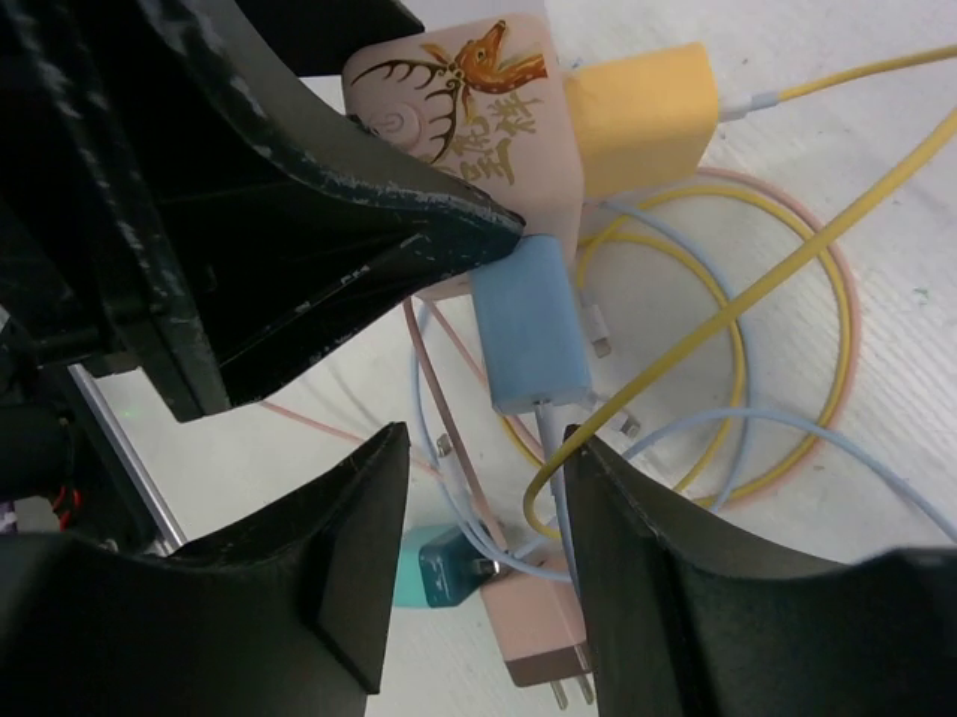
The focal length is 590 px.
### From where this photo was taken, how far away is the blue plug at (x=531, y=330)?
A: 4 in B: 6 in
B

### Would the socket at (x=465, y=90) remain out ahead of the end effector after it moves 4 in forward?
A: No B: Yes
A

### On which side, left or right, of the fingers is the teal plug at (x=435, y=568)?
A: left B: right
A

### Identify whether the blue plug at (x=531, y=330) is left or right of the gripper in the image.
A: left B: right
B

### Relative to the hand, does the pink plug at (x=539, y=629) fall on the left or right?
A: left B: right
B

